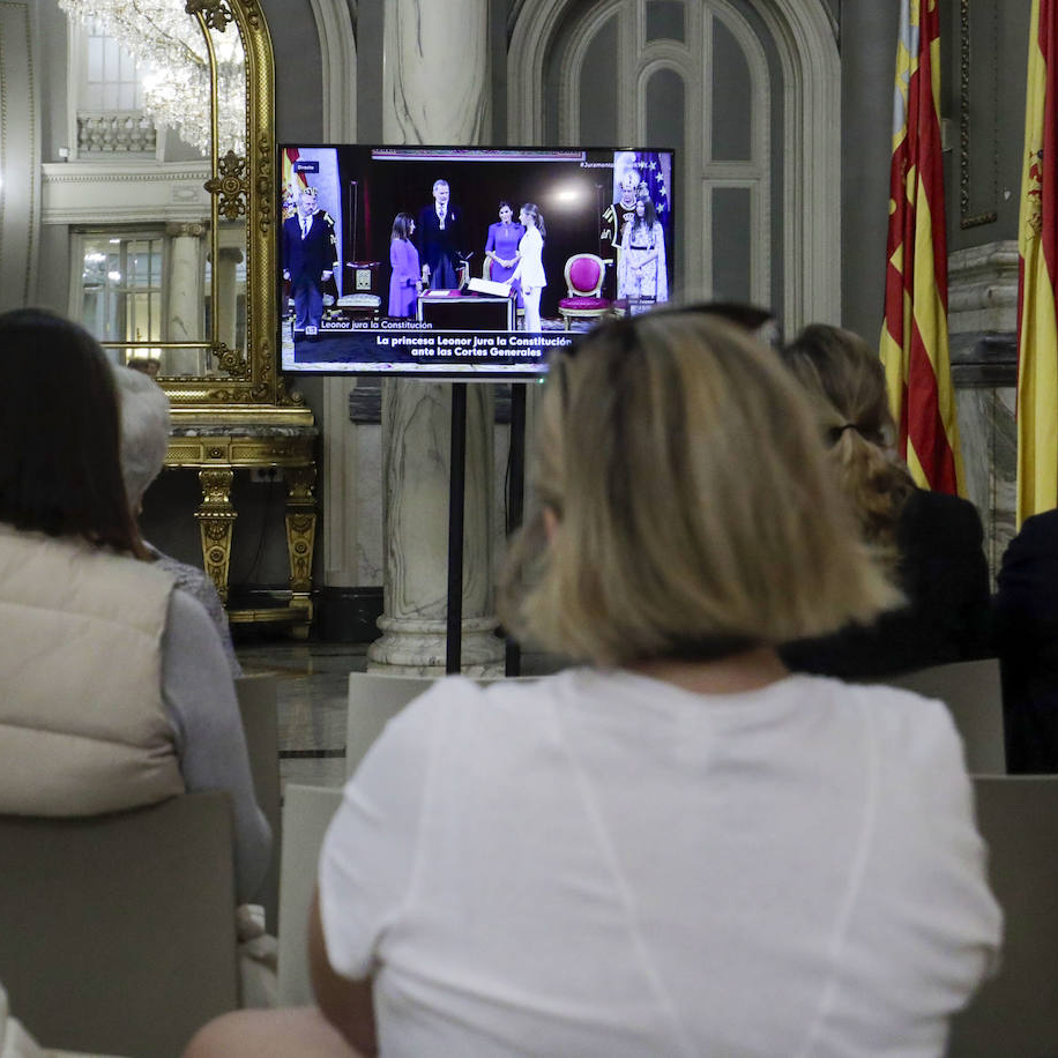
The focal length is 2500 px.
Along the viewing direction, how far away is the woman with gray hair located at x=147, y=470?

374.7 cm or so.

